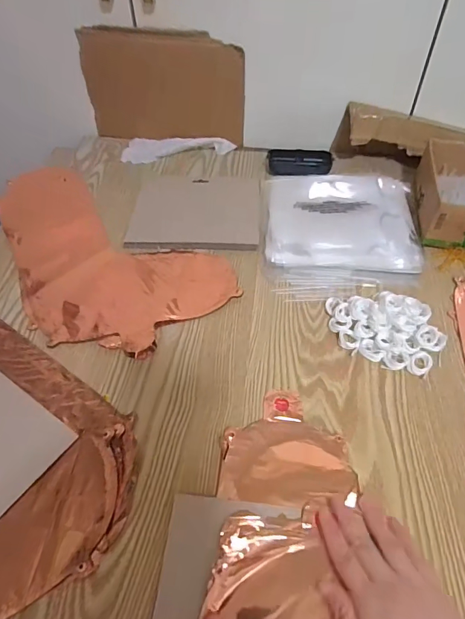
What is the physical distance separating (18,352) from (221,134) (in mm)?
528

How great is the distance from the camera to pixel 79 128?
95.4cm

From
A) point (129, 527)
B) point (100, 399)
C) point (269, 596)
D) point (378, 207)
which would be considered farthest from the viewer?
point (378, 207)

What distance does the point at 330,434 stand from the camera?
15.93 inches

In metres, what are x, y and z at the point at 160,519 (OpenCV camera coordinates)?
(-0.063, 0.185, 0.358)

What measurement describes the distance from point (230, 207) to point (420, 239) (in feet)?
0.935

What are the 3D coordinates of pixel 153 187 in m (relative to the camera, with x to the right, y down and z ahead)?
(-0.133, -0.207, 0.690)

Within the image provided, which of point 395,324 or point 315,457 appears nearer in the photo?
point 315,457

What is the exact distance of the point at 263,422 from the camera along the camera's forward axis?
1.338 feet

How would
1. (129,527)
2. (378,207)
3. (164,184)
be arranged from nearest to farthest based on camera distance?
(129,527), (378,207), (164,184)

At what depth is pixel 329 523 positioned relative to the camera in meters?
0.348

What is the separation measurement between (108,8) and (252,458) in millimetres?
709

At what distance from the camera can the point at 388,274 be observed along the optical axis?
539 millimetres

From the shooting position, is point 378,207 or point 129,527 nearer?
point 129,527

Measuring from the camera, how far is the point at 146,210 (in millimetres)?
644

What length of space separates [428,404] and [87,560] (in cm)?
35.4

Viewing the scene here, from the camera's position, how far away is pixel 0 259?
1.907 feet

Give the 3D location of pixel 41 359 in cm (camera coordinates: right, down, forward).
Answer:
(-22.3, 5.8, 47.5)

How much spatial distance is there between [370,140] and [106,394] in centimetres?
58.9

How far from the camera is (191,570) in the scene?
0.328m

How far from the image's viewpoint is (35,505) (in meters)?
0.363

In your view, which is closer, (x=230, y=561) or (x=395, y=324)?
(x=230, y=561)
